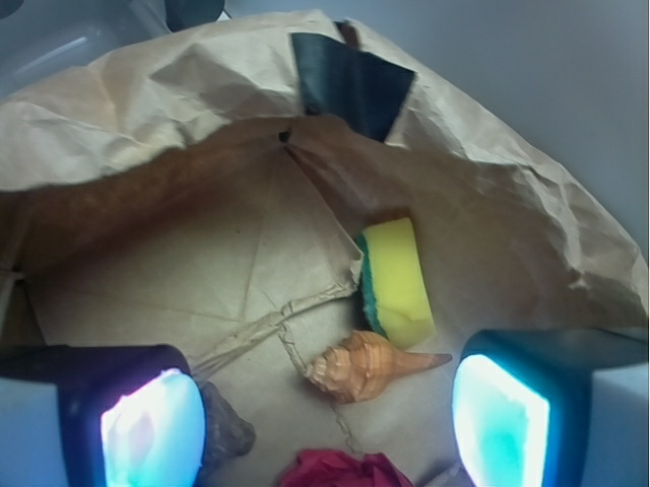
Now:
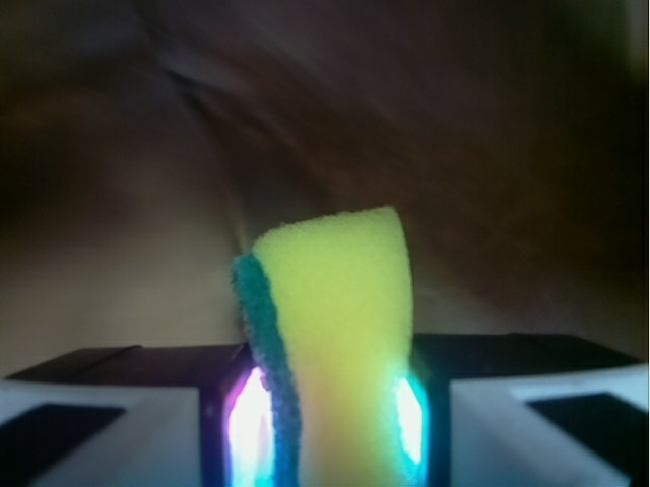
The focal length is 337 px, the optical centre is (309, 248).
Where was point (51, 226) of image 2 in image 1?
[211, 216]
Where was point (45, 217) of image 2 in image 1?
[206, 211]
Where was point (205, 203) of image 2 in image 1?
[299, 203]
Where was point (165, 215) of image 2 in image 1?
[277, 210]
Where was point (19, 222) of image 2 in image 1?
[190, 214]
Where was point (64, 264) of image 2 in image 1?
[223, 238]
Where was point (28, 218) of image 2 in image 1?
[196, 211]
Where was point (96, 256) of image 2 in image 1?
[241, 233]
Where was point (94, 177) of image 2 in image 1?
[232, 186]
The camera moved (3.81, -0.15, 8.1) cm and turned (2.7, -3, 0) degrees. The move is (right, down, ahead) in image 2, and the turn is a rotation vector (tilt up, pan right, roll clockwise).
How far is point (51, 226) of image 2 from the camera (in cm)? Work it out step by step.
Match in image 1: (211, 216)
Lens distortion: too large to triangulate
Depth by eye: about 10.0 cm
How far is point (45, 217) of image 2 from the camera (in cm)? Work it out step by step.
Match in image 1: (206, 211)
Lens distortion: too large to triangulate
Depth by eye: about 10.0 cm
